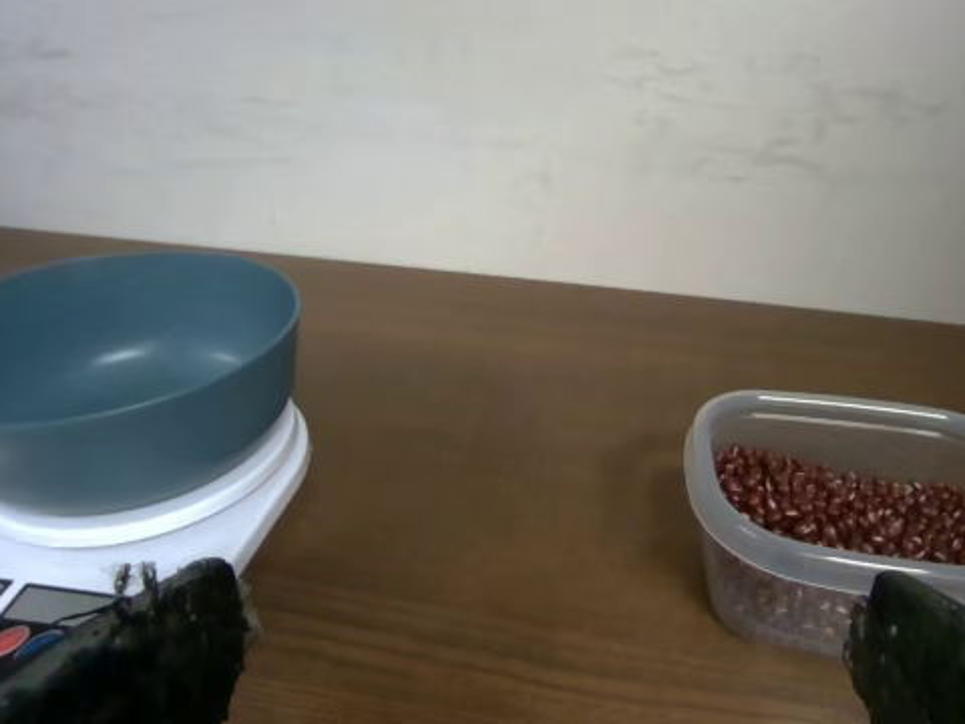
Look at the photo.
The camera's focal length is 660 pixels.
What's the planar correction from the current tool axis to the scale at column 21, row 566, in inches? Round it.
You'd move 9 in to the left and 5 in down.

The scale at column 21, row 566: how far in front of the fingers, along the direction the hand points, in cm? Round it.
That'd be 14 cm.

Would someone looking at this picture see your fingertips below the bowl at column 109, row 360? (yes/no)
Yes.

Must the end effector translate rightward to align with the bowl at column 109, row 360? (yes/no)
No.

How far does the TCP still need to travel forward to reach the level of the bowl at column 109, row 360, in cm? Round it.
About 26 cm, forward only.

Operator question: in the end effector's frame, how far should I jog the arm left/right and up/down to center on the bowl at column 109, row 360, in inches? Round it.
The alignment correction needed for the bowl at column 109, row 360 in the gripper frame is 10 in to the left and 3 in down.

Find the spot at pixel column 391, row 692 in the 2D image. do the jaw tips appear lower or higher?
The jaw tips are higher in the 2D image.

